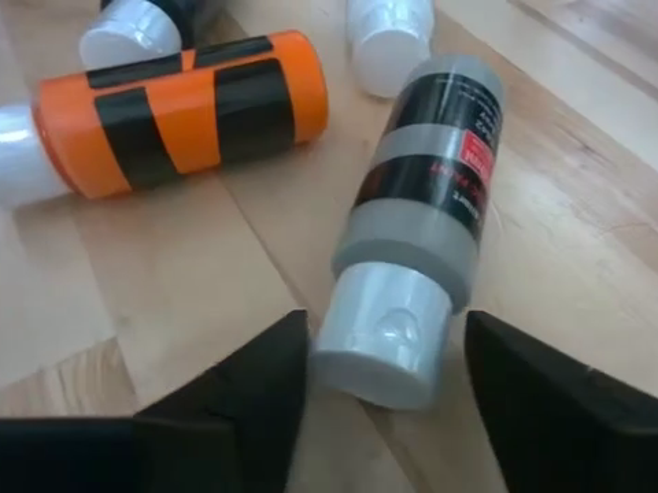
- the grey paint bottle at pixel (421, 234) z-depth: 9 centimetres
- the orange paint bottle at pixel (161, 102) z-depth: 12 centimetres
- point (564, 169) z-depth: 15 centimetres
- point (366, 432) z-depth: 10 centimetres
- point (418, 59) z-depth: 15 centimetres
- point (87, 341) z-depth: 11 centimetres
